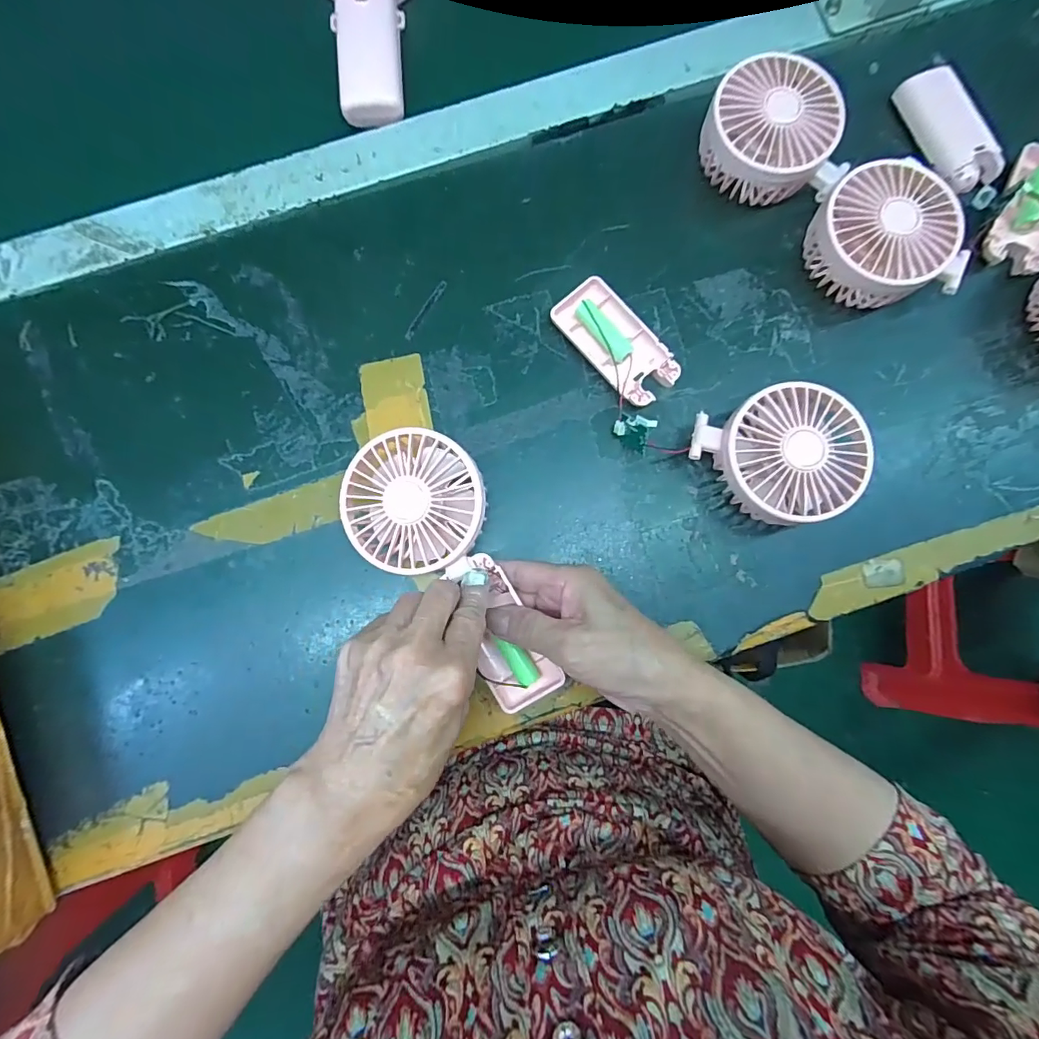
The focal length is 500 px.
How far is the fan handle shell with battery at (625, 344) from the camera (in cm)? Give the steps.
Edge pixels: (562, 299), (655, 400)
Real size ≈ 9.7 cm
Size in the image = √((655 − 562)² + (400 − 299)²) = 137 px
Distance from the camera = focal length × real size ÷ size in the image = 500 × 9.7 ÷ 137 = 35.4 cm
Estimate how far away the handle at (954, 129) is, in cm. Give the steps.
Edge pixels: (914, 74), (983, 185)
Real size ≈ 9.3 cm
Size in the image = √((983 − 914)² + (185 − 74)²) = 131 px
Distance from the camera = focal length × real size ÷ size in the image = 500 × 9.3 ÷ 131 = 35.5 cm
